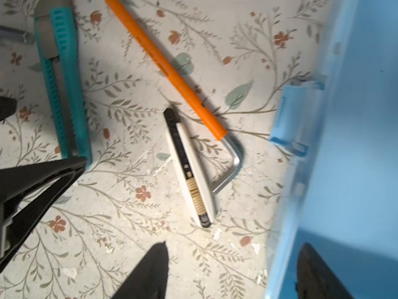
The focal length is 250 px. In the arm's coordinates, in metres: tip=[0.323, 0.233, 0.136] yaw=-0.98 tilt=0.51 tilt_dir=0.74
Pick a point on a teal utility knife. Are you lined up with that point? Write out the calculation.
Teal utility knife: pixel (62, 85)
Going straight down, the gripper lands at: (241, 183)
Error right in the picture: about -0.166 m
Error up in the picture: about 0.084 m
Picture right, in the arm's axes = (cos(yaw), sin(yaw)) = (cos(-0.98), sin(-0.98)) = (0.557, -0.830)
Picture up, in the arm's axes = (-sin(yaw), cos(yaw)) = (0.830, 0.557)
Move = error right * picture right + error up * picture up = -0.166 * (0.557, -0.830) + 0.084 * (0.830, 0.557) = (-0.023, 0.185) m
Goal = tip + move = (0.323, 0.233) + (-0.023, 0.185) = (0.300, 0.418) m
Distance to move = sqrt((-0.023)^2 + 0.185^2) = 0.186 m
Lined up (within 0.02 m)? 0.186 >= 0.02, so no
